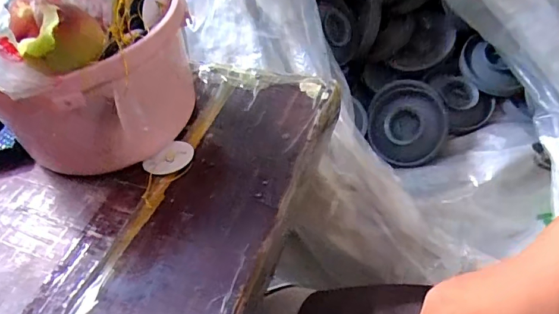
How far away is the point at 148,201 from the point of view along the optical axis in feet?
1.443

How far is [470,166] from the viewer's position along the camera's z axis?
0.765 m

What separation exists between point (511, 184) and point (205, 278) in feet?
1.901

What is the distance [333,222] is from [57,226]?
33.0cm

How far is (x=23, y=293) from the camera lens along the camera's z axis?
38.6 cm

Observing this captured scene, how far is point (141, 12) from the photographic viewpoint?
0.428 metres

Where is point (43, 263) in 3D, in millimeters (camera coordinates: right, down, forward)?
(-212, 96, 403)

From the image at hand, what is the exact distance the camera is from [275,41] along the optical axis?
25.41 inches

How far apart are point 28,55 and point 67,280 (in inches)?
7.53

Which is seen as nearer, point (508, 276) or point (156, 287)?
point (508, 276)

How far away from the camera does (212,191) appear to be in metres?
0.443

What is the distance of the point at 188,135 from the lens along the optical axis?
0.510m

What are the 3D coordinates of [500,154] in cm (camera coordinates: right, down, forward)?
(37.4, -0.4, 76.3)

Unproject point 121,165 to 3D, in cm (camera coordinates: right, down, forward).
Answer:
(-16.2, 0.8, 46.2)

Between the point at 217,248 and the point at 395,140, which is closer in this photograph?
the point at 217,248

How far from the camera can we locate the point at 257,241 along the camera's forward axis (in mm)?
393

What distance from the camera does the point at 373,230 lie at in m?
0.590

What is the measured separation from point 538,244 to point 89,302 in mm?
339

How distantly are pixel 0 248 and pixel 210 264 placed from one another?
0.674 feet

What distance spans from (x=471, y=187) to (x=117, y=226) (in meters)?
0.555

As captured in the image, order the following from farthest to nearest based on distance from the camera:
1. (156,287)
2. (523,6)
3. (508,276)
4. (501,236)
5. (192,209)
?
(501,236) → (523,6) → (192,209) → (156,287) → (508,276)

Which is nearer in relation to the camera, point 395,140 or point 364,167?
point 364,167

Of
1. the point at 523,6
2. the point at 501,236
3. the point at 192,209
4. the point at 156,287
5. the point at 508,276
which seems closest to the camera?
the point at 508,276
